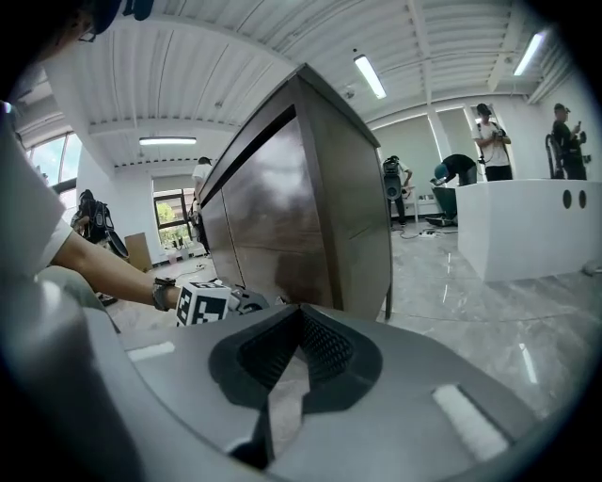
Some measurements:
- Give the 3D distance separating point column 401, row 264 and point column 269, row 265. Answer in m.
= 1.153
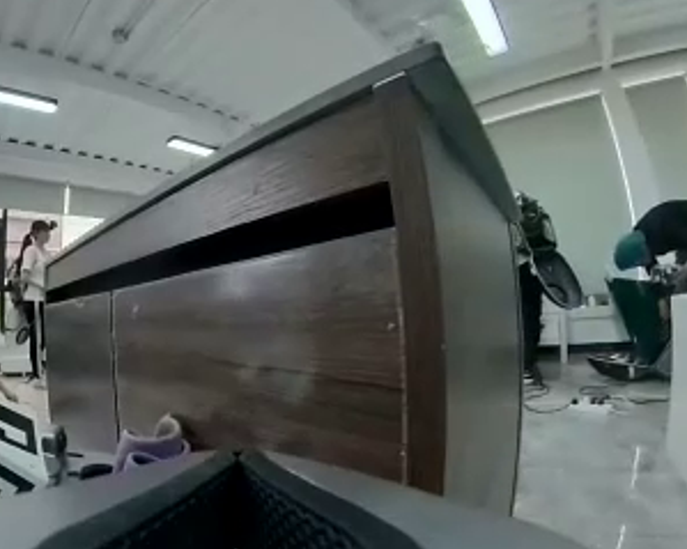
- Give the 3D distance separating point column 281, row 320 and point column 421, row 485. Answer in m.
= 0.121
